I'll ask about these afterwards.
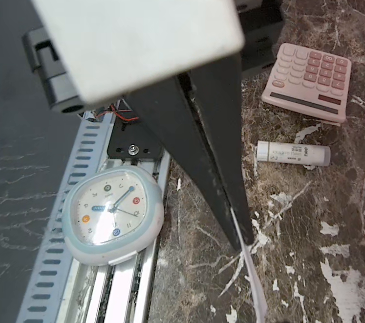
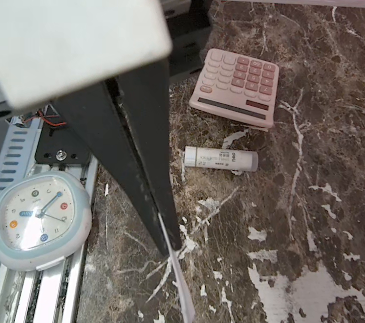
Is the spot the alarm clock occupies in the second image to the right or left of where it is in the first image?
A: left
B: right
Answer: A
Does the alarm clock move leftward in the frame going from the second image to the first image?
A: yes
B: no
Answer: B
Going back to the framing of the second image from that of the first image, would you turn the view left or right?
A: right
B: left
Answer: A
